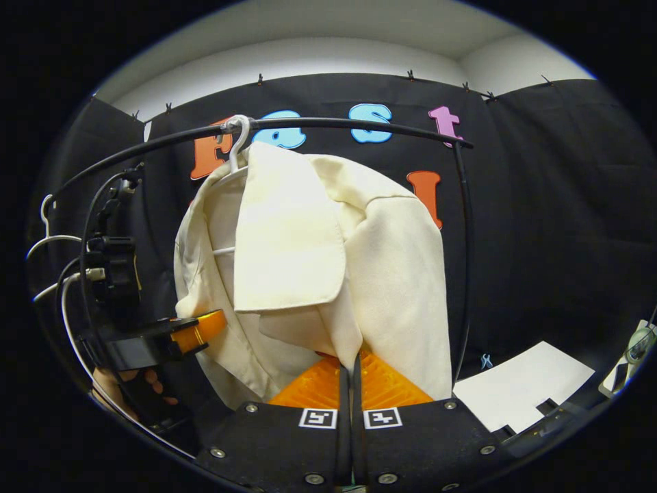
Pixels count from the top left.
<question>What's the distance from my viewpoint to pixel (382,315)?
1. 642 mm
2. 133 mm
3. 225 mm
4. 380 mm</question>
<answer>2.</answer>
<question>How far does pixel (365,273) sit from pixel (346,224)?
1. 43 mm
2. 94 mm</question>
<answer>1.</answer>
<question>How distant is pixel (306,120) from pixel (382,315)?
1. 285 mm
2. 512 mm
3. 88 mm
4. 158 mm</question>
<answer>1.</answer>
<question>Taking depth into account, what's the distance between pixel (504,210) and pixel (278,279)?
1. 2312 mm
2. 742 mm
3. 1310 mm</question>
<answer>3.</answer>
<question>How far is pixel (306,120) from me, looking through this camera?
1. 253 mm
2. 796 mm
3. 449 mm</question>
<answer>1.</answer>
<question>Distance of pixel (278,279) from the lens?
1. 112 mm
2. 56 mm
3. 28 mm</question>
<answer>1.</answer>
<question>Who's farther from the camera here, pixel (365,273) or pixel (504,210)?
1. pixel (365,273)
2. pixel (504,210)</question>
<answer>2.</answer>
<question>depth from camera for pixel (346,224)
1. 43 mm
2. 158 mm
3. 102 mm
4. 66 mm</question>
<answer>2.</answer>
